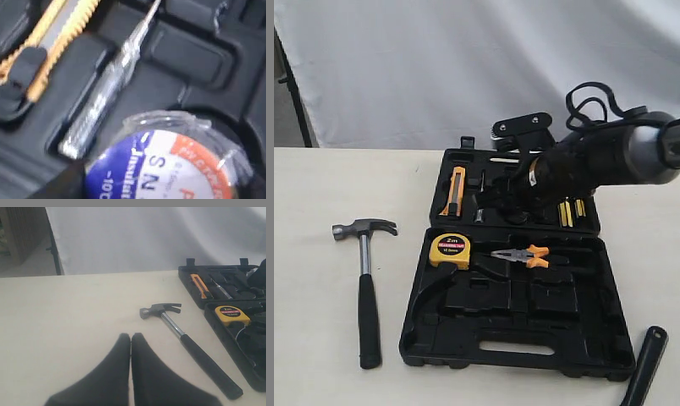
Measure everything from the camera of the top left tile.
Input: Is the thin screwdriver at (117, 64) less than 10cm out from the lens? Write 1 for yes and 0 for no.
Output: 0
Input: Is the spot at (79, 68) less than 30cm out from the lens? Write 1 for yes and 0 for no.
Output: 1
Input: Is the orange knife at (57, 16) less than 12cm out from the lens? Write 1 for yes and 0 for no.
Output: 0
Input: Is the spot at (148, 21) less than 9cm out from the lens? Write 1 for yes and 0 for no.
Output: 0
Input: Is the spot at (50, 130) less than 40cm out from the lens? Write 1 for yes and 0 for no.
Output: 1
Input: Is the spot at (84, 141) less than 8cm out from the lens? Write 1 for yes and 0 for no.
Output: 0
